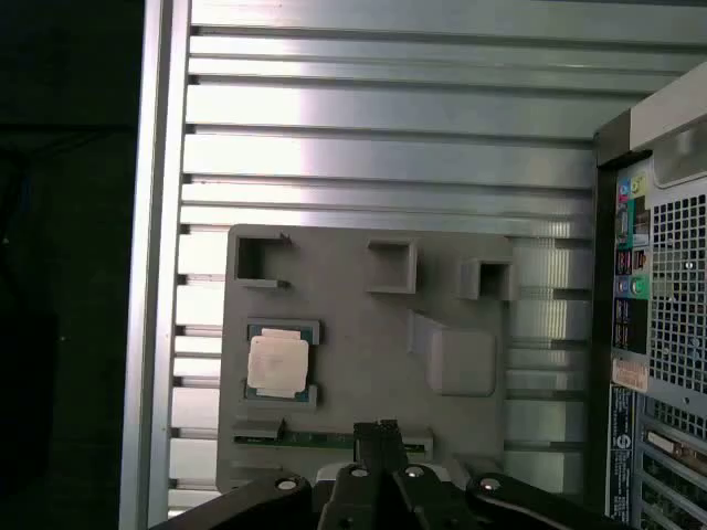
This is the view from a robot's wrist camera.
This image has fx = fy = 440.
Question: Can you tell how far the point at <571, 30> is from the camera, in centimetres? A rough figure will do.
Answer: I'd say 35 cm.

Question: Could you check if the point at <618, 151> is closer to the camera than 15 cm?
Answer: no

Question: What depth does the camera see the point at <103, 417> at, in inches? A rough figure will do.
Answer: I'd estimate 46 in.

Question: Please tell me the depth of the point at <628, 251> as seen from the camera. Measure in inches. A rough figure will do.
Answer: 12 in from the camera.

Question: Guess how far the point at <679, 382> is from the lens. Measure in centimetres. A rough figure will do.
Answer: Estimated at 26 cm.

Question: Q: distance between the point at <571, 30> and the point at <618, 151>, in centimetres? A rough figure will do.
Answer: I get 12 cm.

